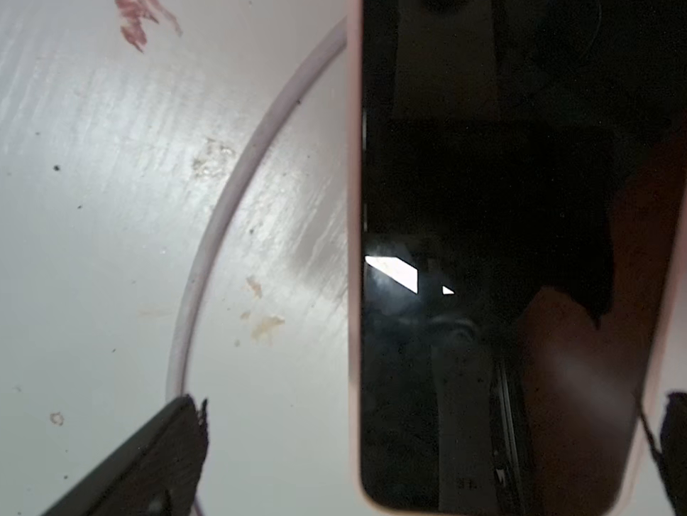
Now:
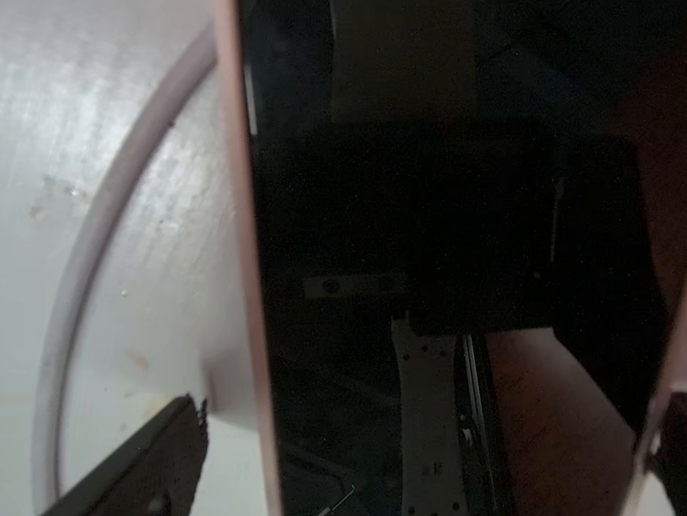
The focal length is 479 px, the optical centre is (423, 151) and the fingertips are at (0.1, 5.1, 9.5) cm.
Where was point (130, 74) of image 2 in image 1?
[274, 66]
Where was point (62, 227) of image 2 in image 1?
[215, 176]
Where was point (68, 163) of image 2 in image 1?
[225, 128]
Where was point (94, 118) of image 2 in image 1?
[247, 96]
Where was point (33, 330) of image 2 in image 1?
[183, 256]
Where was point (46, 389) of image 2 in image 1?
[188, 302]
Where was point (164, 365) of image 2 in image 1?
[272, 291]
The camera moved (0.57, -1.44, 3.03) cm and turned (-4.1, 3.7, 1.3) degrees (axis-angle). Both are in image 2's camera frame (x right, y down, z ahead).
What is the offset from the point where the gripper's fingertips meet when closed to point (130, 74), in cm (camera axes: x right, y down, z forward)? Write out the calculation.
In image 1: (274, 66)
Lens distortion: small
Corrected for the turn = (274, 66) rotated by (4.1, -3.7, -1.3) degrees = (234, 32)
Parallax in x = 234 - 130 = 104 px
Pixels from centre = 234 - 423 = -189 px
Depth = (focal length · move right - pixels from centre · move ahead) / parallax = (479 · 0.57 - (-189) · 3.03) / 104 = (273.03 - (-572.67)) / 104 = 845.7 / 104 = 8.1 cm
Right of the camera = (x - centre x) · depth / focal length = (130 - 423) · 8.1 / 479 = -5.0 cm
Down from the camera = (y - centre y) · depth / focal length = (74 - 151) · 8.1 / 479 = -1.3 cm
From the fingertips = (right, down, depth) - fingertips = (-5.0, -1.3, 8.1) - (0.1, 5.1, 9.5) = (-5.1, -6.4, -1.4) cm
Is that point where the fingertips would close? no
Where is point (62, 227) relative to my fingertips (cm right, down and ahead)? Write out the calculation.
In image 1: (215, 176)
Lens distortion: small
Corrected for the turn = (215, 176) rotated by (4.1, -3.7, -1.3) degrees = (178, 147)
Parallax in x = 178 - 62 = 116 px
Pixels from centre = 178 - 423 = -245 px
Depth = (focal length · move right - pixels from centre · move ahead) / parallax = (479 · 0.57 - (-245) · 3.03) / 116 = (273.03 - (-742.35)) / 116 = 1015.38 / 116 = 8.8 cm
Right of the camera = (x - centre x) · depth / focal length = (62 - 423) · 8.8 / 479 = -6.6 cm
Down from the camera = (y - centre y) · depth / focal length = (227 - 151) · 8.8 / 479 = 1.4 cm
From the fingertips = (right, down, depth) - fingertips = (-6.6, 1.4, 8.8) - (0.1, 5.1, 9.5) = (-6.7, -3.7, -0.7) cm
Is that point where the fingertips would close? no
